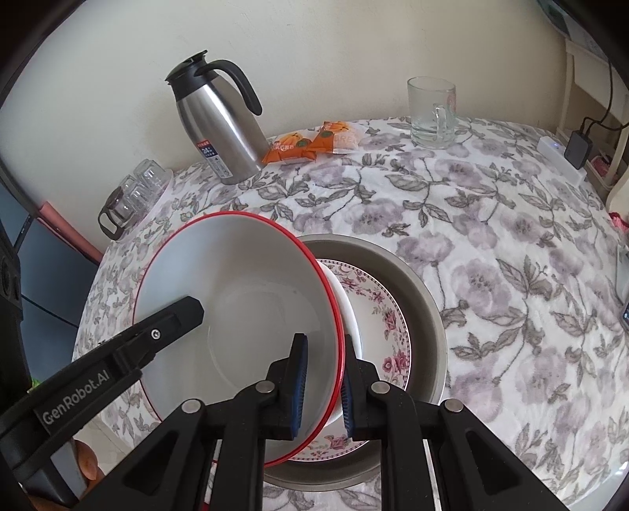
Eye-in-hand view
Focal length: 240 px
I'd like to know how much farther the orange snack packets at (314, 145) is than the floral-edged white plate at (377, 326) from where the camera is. 16.6 centimetres
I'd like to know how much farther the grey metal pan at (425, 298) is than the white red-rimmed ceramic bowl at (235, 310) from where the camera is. 3.2 centimetres
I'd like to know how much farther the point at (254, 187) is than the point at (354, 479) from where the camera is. 28.3 centimetres
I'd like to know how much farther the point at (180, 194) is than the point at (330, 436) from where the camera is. 34.6 centimetres
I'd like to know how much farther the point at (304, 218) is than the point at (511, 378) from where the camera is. 16.9 centimetres
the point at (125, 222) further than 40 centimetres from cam yes
